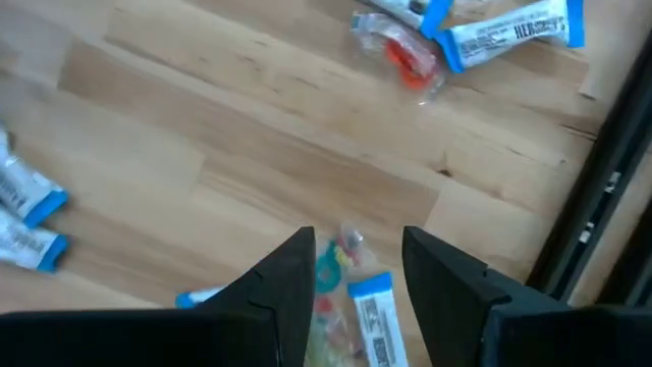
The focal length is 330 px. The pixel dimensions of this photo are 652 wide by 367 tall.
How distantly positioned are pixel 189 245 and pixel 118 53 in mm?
149

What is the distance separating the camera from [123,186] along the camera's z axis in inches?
9.79

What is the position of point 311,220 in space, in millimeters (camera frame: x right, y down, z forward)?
(-16, 28, 248)

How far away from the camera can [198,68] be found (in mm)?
237

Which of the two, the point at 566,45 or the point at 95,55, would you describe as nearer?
the point at 566,45

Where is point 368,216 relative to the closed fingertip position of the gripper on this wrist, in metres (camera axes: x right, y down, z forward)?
(0.016, 0.006, 0.138)

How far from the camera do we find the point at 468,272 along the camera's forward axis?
0.072 m

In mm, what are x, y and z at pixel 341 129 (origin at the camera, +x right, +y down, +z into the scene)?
(6, -39, 239)

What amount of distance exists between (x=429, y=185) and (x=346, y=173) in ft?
0.200

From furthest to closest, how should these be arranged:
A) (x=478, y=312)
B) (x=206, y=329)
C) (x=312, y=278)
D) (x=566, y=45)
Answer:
(x=566, y=45) → (x=312, y=278) → (x=478, y=312) → (x=206, y=329)

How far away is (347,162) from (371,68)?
6.8cm

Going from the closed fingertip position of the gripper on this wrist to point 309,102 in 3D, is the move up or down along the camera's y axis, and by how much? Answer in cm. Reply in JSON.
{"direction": "up", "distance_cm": 7.7}

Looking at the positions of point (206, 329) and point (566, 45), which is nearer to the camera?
point (206, 329)

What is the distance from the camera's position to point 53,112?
0.243 meters

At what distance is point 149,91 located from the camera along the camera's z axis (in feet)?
0.785

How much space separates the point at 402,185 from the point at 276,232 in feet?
0.331

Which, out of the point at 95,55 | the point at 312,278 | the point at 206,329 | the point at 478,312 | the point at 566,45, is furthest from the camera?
the point at 95,55

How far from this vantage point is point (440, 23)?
226 millimetres

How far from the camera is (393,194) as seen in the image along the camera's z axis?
0.244 metres

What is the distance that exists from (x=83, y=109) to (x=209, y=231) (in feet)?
0.425

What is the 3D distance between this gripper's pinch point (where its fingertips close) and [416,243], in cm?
2.2

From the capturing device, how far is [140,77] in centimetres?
23.8

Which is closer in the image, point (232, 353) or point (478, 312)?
point (232, 353)

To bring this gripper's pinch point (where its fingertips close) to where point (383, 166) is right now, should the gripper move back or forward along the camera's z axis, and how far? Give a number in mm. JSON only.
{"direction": "forward", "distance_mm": 133}

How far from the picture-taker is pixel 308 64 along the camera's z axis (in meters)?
0.234

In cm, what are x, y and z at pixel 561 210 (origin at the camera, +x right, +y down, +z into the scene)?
(16.9, 2.0, 24.2)

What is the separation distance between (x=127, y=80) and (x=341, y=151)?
0.540ft
